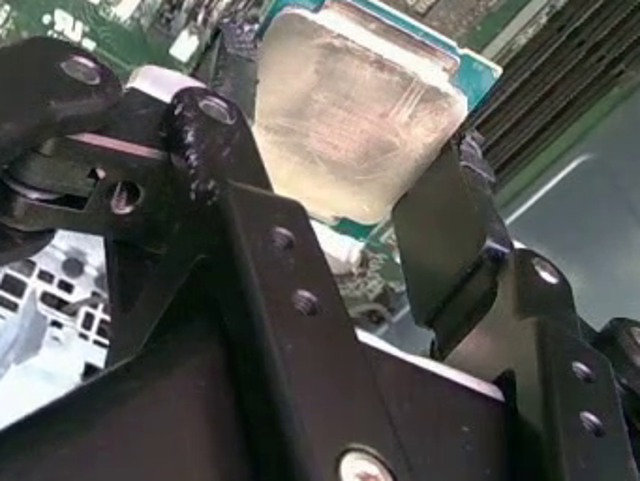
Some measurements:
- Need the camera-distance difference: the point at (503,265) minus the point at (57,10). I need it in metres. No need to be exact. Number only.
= -0.13
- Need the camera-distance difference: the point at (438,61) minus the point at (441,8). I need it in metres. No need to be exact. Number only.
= -0.11
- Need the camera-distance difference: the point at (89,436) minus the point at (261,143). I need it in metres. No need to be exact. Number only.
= -0.09
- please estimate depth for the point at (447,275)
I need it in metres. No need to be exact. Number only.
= 0.13
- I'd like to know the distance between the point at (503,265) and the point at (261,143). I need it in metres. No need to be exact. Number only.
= 0.05
